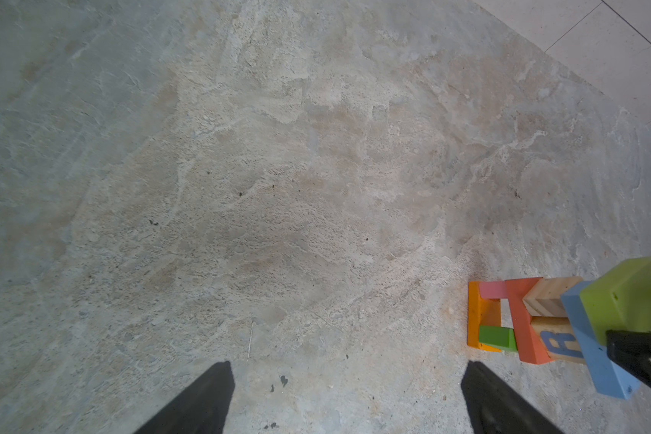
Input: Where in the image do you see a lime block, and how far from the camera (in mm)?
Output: (624, 298), 138 millimetres
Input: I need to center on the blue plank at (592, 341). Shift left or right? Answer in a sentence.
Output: It's right for the blue plank at (592, 341).
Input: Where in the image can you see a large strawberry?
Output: I'd need a view that shows the large strawberry, and this one doesn't.
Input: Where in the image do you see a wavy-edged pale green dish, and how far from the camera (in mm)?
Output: I can't tell, because I don't see any wavy-edged pale green dish.
